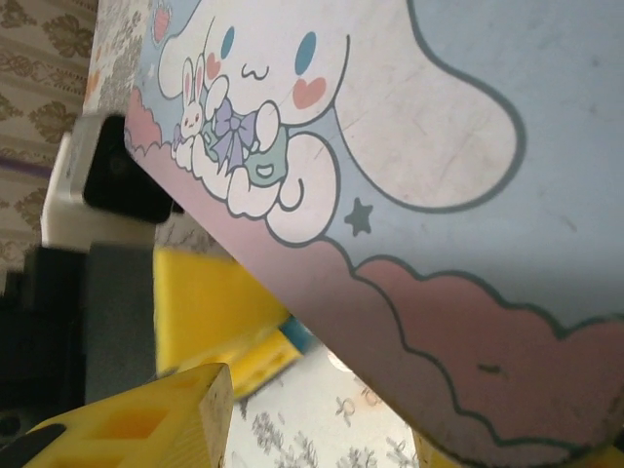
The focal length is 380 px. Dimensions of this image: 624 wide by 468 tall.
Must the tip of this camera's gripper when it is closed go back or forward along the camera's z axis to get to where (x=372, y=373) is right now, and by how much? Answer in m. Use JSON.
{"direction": "back", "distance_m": 0.036}

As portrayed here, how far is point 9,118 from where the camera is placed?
0.569 meters

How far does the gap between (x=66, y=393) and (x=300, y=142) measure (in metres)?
0.110

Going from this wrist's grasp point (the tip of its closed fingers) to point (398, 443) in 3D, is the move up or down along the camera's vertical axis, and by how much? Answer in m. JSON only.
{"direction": "down", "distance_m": 0.038}

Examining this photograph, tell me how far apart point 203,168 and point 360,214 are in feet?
0.166

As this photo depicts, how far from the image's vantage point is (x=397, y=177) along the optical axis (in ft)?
0.197

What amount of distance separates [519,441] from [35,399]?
0.453 feet

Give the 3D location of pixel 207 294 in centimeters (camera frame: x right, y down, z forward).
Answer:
(-2.9, 1.6, 10.1)

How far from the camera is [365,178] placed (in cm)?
6.5

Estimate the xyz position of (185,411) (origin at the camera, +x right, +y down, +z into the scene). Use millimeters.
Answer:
(-23, 32, 68)

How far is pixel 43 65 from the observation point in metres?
0.591

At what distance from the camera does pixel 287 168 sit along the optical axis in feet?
0.257

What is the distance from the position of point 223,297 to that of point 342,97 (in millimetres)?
61

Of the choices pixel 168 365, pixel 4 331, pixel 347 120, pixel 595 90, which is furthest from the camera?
pixel 4 331

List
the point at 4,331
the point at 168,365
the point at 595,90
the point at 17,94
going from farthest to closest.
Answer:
the point at 17,94, the point at 4,331, the point at 168,365, the point at 595,90

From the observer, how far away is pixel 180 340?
0.095m

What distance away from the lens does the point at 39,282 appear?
12.2 cm

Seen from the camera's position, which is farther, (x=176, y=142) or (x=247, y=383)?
(x=247, y=383)

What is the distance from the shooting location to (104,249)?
0.391 ft

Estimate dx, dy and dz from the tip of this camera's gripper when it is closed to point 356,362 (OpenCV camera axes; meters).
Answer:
(0.005, -0.016, -0.034)

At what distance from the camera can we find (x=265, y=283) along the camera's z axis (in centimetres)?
7.7

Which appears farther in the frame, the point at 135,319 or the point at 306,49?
the point at 135,319

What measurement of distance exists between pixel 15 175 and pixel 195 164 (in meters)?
0.647

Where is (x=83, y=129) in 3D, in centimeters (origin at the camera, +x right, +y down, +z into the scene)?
(-9.5, -4.3, 15.4)

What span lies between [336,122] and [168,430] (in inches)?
2.39

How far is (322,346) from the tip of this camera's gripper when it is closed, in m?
0.072

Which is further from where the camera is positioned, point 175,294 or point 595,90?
point 175,294
